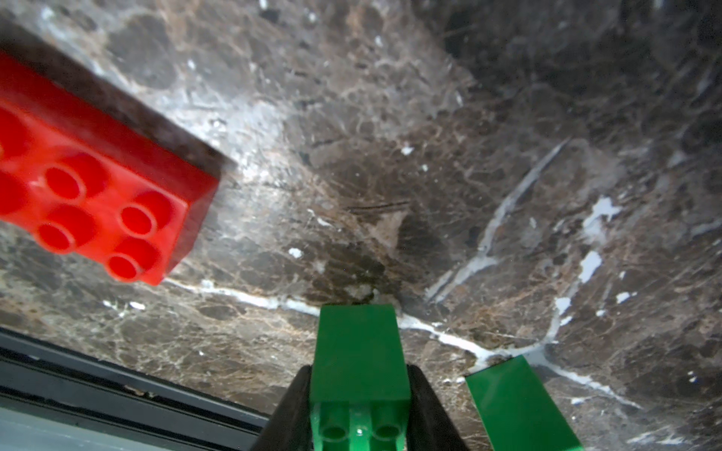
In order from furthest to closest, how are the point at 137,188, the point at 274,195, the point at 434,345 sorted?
the point at 434,345 > the point at 274,195 > the point at 137,188

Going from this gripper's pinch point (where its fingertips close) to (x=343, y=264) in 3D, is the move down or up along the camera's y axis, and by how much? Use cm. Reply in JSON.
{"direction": "up", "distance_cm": 3.9}

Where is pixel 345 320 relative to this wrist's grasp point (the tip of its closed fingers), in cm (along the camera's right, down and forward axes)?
(-0.6, -1.8, 0.4)

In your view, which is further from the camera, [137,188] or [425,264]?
[425,264]

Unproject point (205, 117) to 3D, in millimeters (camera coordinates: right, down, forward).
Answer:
(-44, -31, 74)

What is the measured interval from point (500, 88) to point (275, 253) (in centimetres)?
8.9

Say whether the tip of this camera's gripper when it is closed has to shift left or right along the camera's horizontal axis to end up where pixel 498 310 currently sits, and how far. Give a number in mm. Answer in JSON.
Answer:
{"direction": "right", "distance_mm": 62}

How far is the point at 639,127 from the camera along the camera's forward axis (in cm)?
8.0

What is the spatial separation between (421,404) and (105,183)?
101 millimetres

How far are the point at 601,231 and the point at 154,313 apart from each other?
0.593ft

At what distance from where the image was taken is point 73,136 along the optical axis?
0.060 metres

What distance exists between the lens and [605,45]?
0.231 ft

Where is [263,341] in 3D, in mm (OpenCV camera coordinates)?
(-43, 46, 115)

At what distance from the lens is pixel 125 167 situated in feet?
0.207

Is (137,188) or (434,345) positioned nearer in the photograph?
(137,188)

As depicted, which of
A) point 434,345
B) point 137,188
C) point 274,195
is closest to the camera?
point 137,188

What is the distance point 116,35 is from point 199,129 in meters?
0.026

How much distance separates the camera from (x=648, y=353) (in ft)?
0.432

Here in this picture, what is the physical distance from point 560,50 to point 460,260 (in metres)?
0.067

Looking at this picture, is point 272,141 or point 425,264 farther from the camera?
point 425,264

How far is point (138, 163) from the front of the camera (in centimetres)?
6.7

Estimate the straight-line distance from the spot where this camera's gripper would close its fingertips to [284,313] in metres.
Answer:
0.039

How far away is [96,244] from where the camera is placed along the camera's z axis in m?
0.070

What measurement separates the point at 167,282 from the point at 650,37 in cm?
17.2

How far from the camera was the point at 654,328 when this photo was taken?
123 millimetres

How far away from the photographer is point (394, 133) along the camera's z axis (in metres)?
0.078

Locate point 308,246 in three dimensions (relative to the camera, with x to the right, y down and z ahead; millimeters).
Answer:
(-18, 5, 94)
